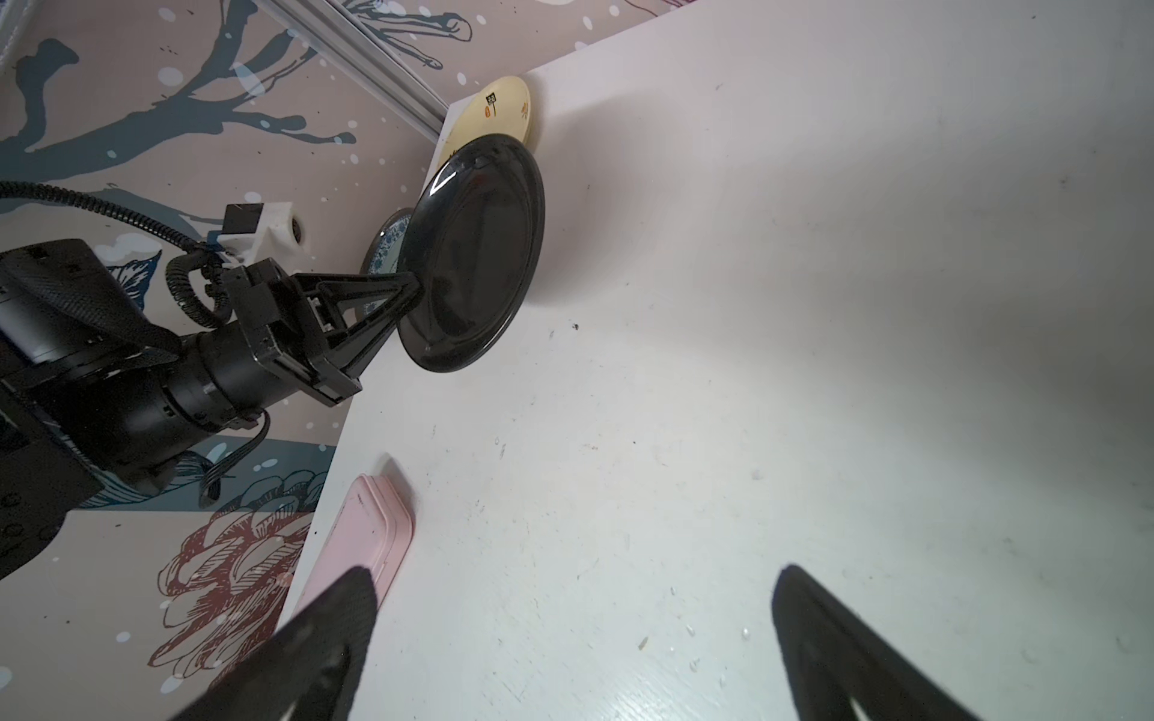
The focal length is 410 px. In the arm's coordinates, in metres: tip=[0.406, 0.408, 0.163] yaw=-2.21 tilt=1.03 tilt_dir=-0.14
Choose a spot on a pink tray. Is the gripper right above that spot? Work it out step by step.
Pink tray: at (370, 536)
Going straight down, the gripper lands at: (753, 555)
Gap right in the picture ≈ -0.309 m
Gap up in the picture ≈ 0.007 m
Picture right, in the arm's axes = (cos(yaw), sin(yaw)) = (cos(-2.21), sin(-2.21)) = (-0.597, -0.803)
Picture up, in the arm's axes = (-sin(yaw), cos(yaw)) = (0.803, -0.597)
Move = gap right × picture right + gap up × picture up = -0.309 × (-0.597, -0.803) + 0.007 × (0.803, -0.597) = (0.190, 0.244) m
New position = tip + move = (0.406, 0.408) + (0.190, 0.244) = (0.596, 0.652) m
Length of the move = √(0.190² + 0.244²) = 0.309 m
Lined up (within 0.02 m)? 0.309 ≥ 0.02, so no
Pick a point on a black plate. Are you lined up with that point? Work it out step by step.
Black plate: at (470, 249)
Going straight down, the gripper lands at: (753, 555)
Gap right in the picture ≈ -0.135 m
Gap up in the picture ≈ 0.181 m
Picture right, in the arm's axes = (cos(yaw), sin(yaw)) = (cos(-2.21), sin(-2.21)) = (-0.597, -0.803)
Picture up, in the arm's axes = (-sin(yaw), cos(yaw)) = (0.803, -0.597)
Move = gap right × picture right + gap up × picture up = -0.135 × (-0.597, -0.803) + 0.181 × (0.803, -0.597) = (0.226, 0.000) m
New position = tip + move = (0.406, 0.408) + (0.226, 0.000) = (0.632, 0.408) m
Length of the move = √(0.226² + 0.000²) = 0.226 m
Lined up (within 0.02 m)? 0.226 ≥ 0.02, so no
